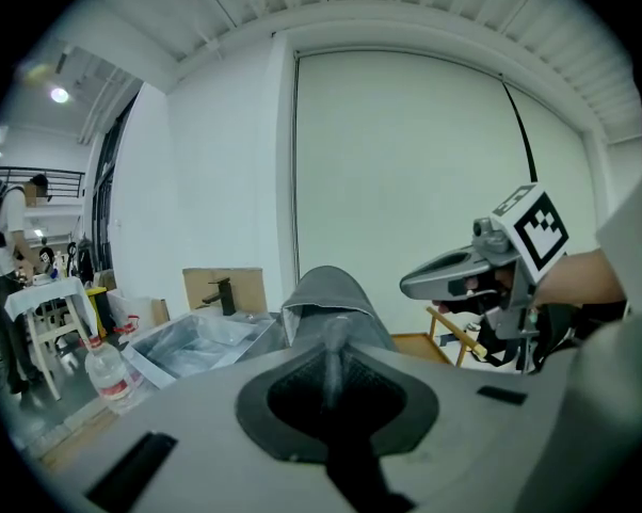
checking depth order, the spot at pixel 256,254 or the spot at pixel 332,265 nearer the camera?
the spot at pixel 256,254
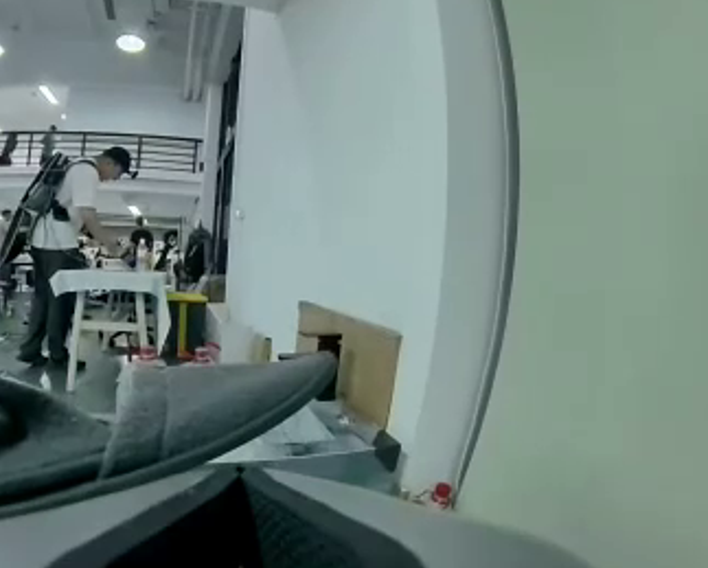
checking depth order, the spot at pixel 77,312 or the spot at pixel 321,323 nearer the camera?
the spot at pixel 321,323
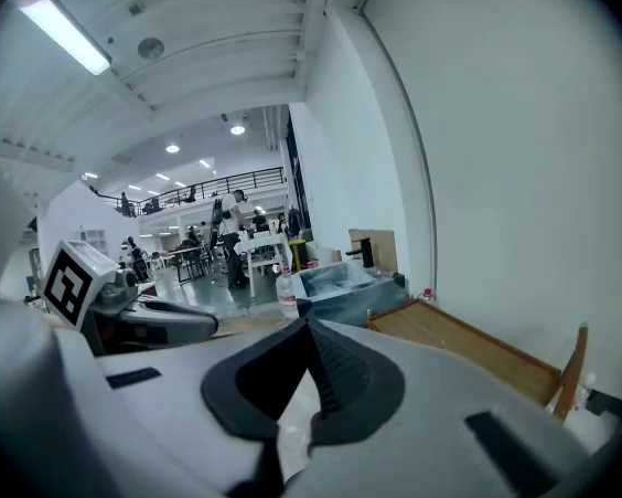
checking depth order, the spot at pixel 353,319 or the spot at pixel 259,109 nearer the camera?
the spot at pixel 353,319
